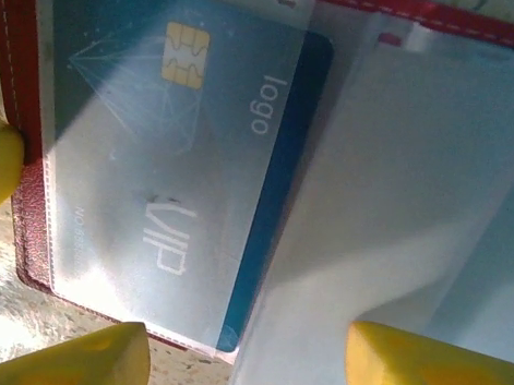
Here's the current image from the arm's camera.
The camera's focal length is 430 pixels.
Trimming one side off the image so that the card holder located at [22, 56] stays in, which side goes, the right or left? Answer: Right
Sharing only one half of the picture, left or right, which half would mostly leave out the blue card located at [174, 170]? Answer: Right
